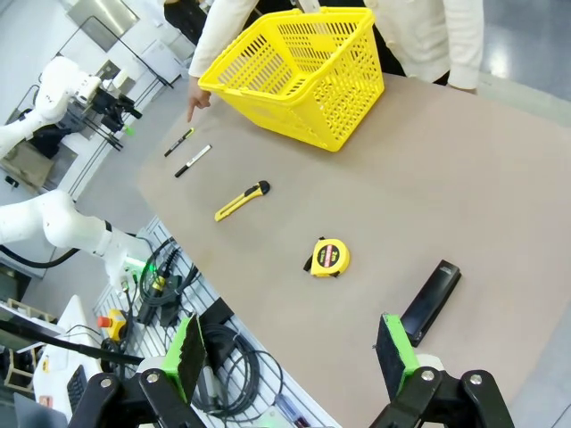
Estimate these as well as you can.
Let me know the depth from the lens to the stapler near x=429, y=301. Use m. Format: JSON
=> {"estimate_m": 0.370}
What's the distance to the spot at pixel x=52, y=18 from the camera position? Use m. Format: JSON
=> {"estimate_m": 2.680}
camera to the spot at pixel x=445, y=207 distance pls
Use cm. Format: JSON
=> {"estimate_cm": 45.8}
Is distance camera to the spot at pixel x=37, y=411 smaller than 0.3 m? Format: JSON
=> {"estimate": false}
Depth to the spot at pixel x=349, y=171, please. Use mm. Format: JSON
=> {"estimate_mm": 584}
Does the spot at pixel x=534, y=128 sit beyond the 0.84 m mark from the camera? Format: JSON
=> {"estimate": false}
